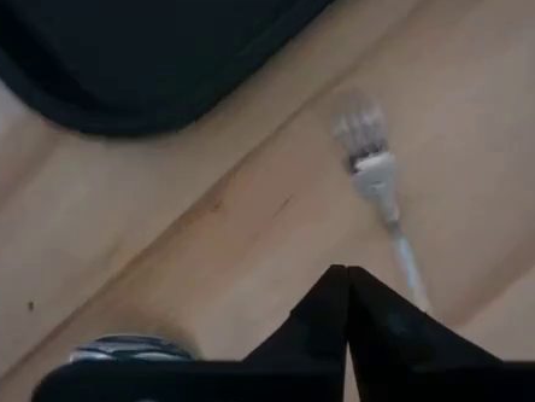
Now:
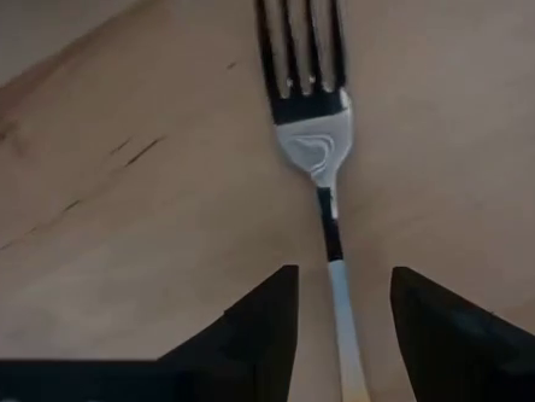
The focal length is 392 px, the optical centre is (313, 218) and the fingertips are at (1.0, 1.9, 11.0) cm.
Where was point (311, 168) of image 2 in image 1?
[373, 196]
